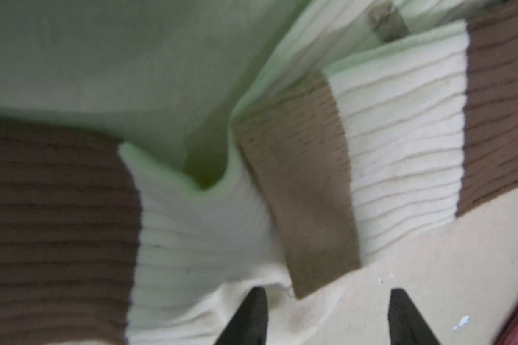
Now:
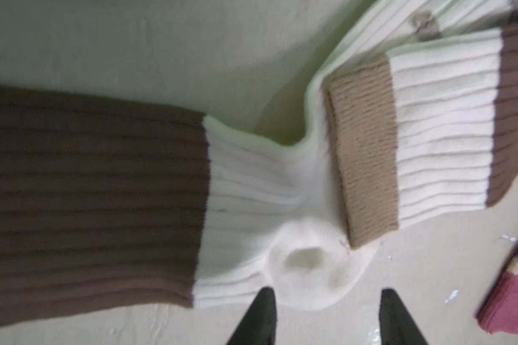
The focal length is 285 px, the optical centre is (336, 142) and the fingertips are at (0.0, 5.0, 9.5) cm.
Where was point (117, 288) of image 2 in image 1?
[44, 325]
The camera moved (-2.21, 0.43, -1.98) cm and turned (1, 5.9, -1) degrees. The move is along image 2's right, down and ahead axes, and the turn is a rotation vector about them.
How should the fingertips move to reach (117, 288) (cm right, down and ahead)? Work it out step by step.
Match in image 1: (44, 325)
Lens distortion: small
Corrected for the turn = (44, 325) rotated by (-1, -5.9, 1) degrees = (-32, 350)
Disparity in x = -32 − 117 = -149 px
Pixels from centre = -32 − 336 = -368 px
Depth = (focal length × move right − pixels from centre × move ahead) ÷ disparity = (285 × (-2.21) − (-368) × (-1.98)) ÷ (-149) = (-629.85 − 728.64) ÷ (-149) = -1358.49 ÷ (-149) = 9.1 cm
Right of the camera ≈ -7.0 cm
Down from the camera ≈ 4.4 cm
Offset = (right, down, depth) − fingertips = (-7.0, 4.4, 9.1) − (0.0, 5.0, 9.5) = (-7.0, -0.6, -0.4) cm
Between the fingers? no
